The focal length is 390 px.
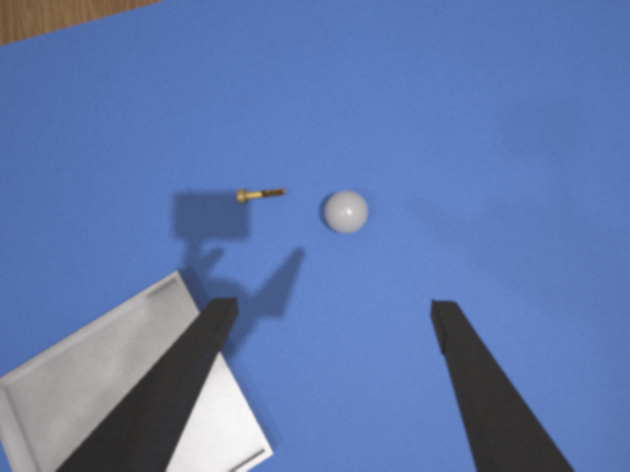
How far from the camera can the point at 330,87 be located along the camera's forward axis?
0.403m

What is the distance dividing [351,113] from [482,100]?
5.25 inches

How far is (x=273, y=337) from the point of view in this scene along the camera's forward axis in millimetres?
363

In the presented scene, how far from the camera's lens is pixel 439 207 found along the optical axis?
1.197ft

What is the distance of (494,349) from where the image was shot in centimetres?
33.5

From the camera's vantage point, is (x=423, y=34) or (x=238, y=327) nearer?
(x=238, y=327)

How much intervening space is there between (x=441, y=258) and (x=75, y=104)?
0.420 metres

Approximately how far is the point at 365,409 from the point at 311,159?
0.242 metres

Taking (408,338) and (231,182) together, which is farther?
(231,182)

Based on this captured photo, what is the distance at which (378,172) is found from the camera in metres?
0.379

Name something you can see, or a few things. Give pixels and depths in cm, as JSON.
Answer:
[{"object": "tray", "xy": [105, 369], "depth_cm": 37.5}, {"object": "bolt", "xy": [257, 194], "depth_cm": 37.9}, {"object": "ball", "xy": [345, 211], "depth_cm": 33.6}]

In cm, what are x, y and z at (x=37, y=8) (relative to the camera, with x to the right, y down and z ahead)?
(-89.1, -73.5, 131.2)

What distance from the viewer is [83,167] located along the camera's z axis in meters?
0.421

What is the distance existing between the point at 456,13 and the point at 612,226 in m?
0.267

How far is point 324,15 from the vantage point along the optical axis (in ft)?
1.377

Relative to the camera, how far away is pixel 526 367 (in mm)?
329

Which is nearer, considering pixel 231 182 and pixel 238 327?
pixel 238 327

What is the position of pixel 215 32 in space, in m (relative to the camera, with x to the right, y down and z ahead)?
(-0.108, -0.224, 0.433)
